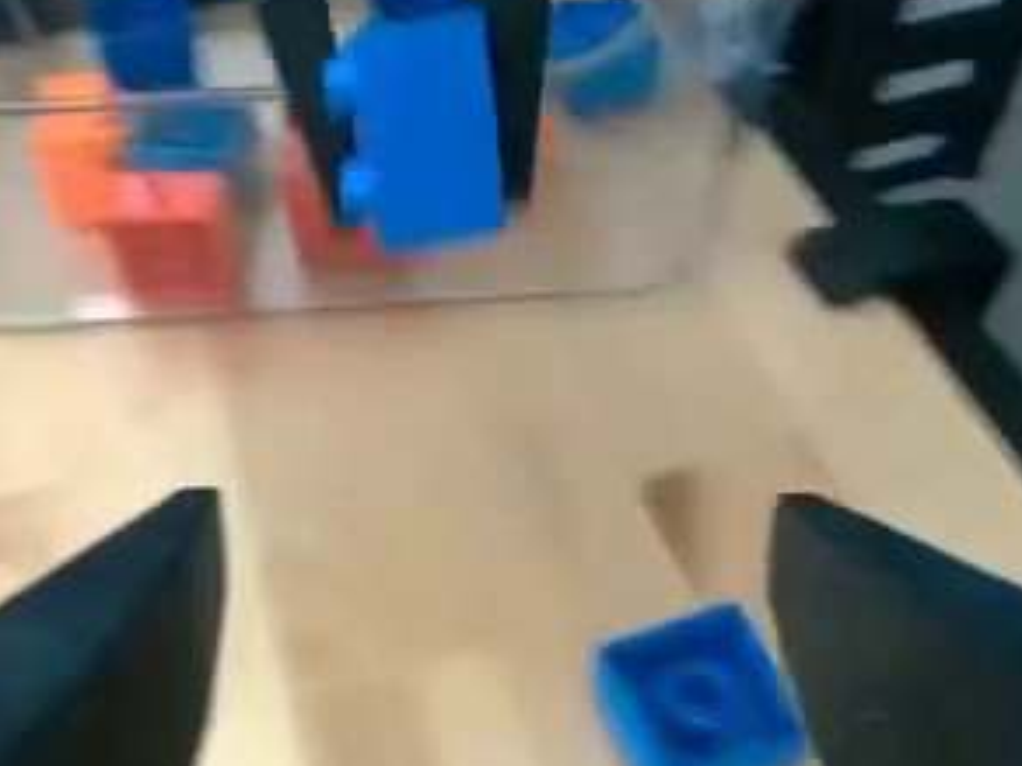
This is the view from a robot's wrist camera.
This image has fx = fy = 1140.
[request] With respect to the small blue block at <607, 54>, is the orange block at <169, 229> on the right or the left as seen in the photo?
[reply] Left
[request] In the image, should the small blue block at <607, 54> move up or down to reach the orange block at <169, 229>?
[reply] Down
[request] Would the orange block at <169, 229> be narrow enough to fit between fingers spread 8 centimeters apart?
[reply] Yes
